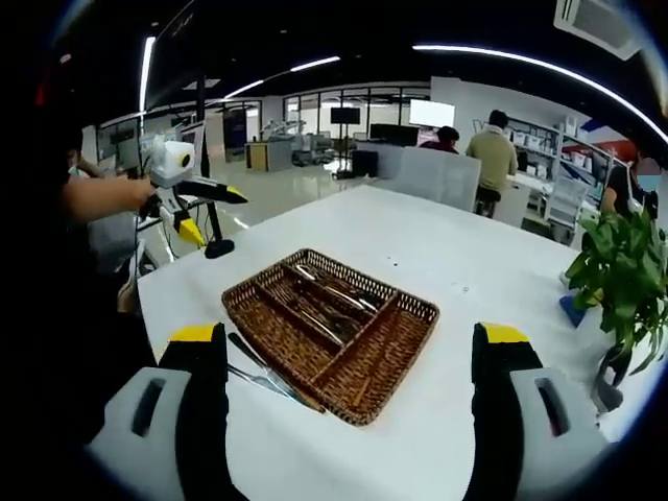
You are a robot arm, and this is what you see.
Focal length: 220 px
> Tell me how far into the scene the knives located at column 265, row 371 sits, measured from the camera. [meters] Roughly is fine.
The camera is 0.29 m from the knives located at column 265, row 371.
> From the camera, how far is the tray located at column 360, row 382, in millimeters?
286 mm or so.
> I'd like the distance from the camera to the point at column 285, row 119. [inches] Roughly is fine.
251 in, roughly.
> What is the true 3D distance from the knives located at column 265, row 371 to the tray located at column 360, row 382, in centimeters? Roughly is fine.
16 cm
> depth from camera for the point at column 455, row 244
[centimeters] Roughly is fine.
About 68 cm from the camera.
